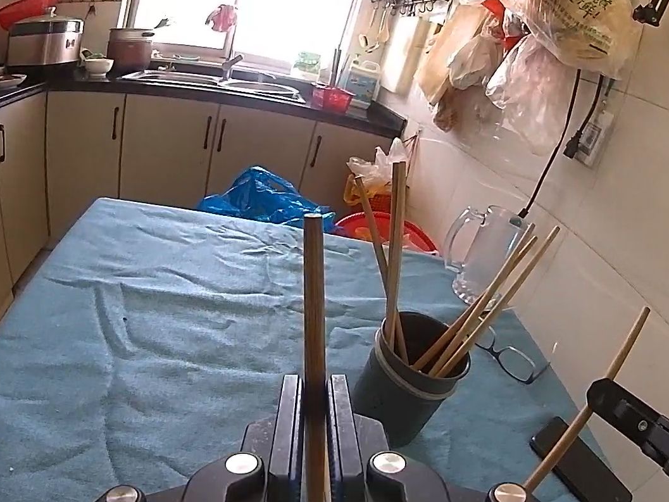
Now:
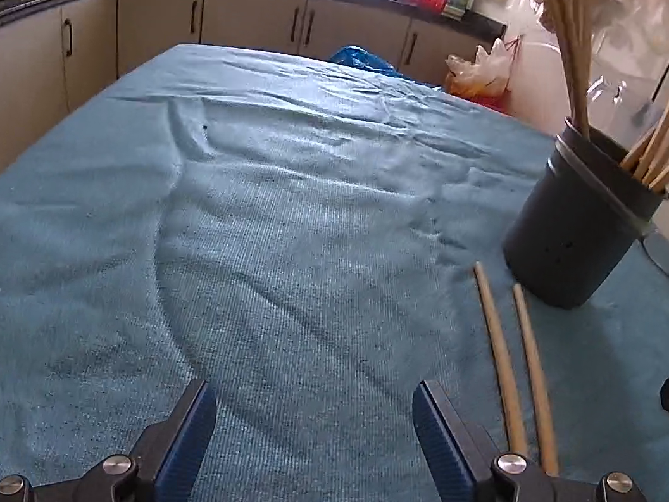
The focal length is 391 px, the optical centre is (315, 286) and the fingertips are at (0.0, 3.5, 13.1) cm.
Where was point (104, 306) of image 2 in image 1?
[83, 481]
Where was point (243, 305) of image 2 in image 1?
[165, 478]
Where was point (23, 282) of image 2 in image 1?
[26, 463]
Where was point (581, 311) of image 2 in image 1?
[411, 446]
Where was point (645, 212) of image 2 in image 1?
[440, 390]
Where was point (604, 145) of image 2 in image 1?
[414, 339]
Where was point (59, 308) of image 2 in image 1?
[55, 482]
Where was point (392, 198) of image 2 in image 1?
[261, 379]
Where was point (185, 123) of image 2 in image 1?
[109, 315]
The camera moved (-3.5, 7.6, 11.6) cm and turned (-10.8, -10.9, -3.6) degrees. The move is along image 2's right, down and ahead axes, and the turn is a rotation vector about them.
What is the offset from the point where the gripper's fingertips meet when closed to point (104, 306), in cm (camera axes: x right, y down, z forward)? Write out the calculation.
Match in image 1: (83, 481)
Lens distortion: too large to triangulate
Depth by eye ≈ 15.3 cm
Right of the camera ≈ -9.2 cm
Down from the camera ≈ 0.9 cm
Offset = (right, down, depth) - fingertips = (-9.2, 0.9, 15.3) - (0.0, 3.5, 13.1) = (-9.2, -2.6, 2.2) cm
Would closing now pinch that exact spot? no
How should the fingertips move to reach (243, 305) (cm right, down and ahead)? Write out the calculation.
Match in image 1: (165, 478)
Lens distortion: too large to triangulate
Depth by eye ≈ 17.0 cm
Right of the camera = (x - centre x) · depth / focal length = (243 - 315) · 17.0 / 391 = -3.1 cm
Down from the camera = (y - centre y) · depth / focal length = (305 - 286) · 17.0 / 391 = 0.8 cm
Offset = (right, down, depth) - fingertips = (-3.1, 0.8, 17.0) - (0.0, 3.5, 13.1) = (-3.1, -2.7, 3.9) cm
Would closing now pinch that exact spot? no
